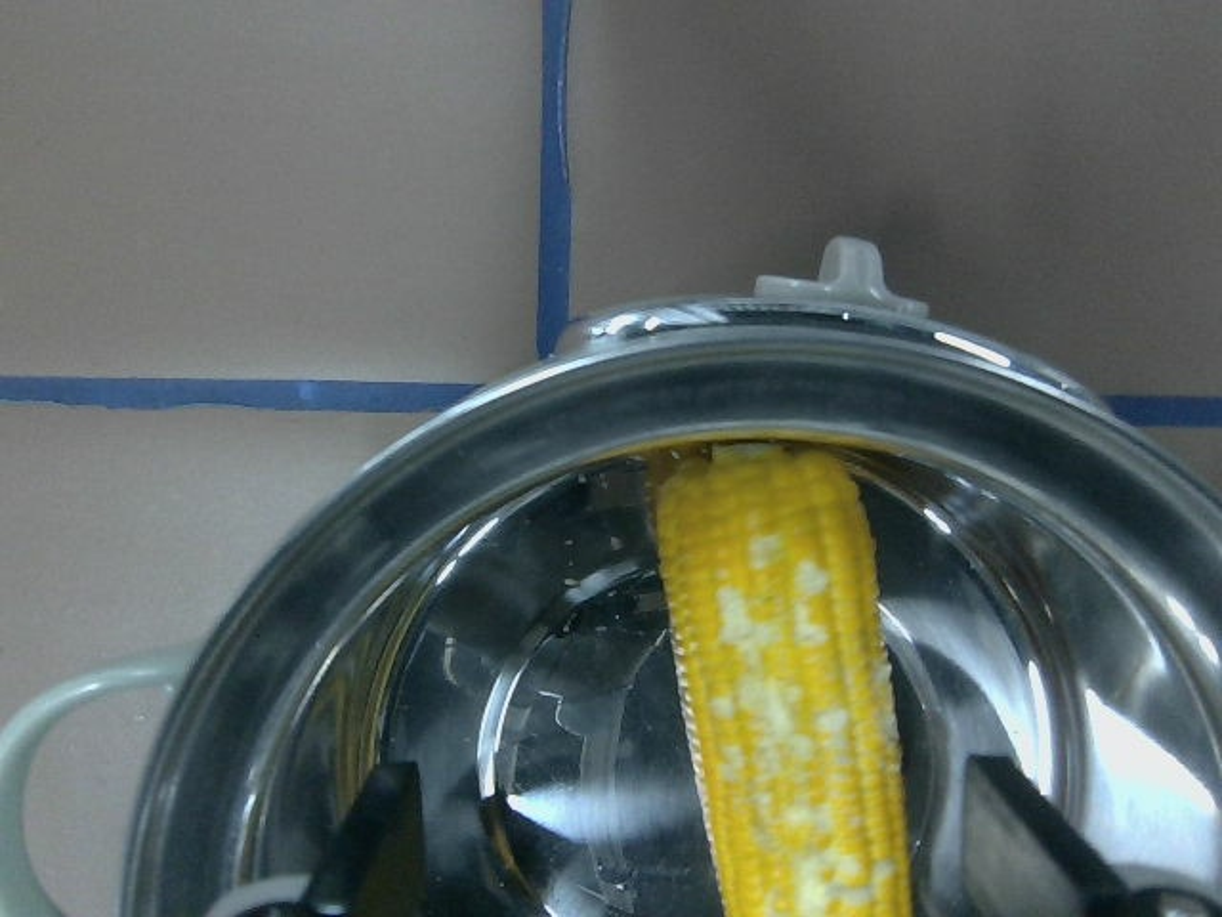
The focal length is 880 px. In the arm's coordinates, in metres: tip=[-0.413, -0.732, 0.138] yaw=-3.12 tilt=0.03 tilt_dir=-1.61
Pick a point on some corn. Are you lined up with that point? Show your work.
Corn: pixel (766, 545)
Going straight down, the gripper lands at: (658, 636)
Error right in the image ≈ 0.021 m
Error up in the image ≈ 0.037 m
Image right, in the arm's axes = (cos(yaw), sin(yaw)) = (cos(-3.12), sin(-3.12)) = (-1.000, -0.022)
Image up, in the arm's axes = (-sin(yaw), cos(yaw)) = (0.022, -1.000)
Move = error right × image right + error up × image up = 0.021 × (-1.000, -0.022) + 0.037 × (0.022, -1.000) = (-0.020, -0.037) m
New position = tip + move = (-0.413, -0.732) + (-0.020, -0.037) = (-0.433, -0.769) m
Length of the move = √((-0.020)² + (-0.037)²) = 0.042 m
Lined up (within 0.02 m)? 0.042 ≥ 0.02, so no
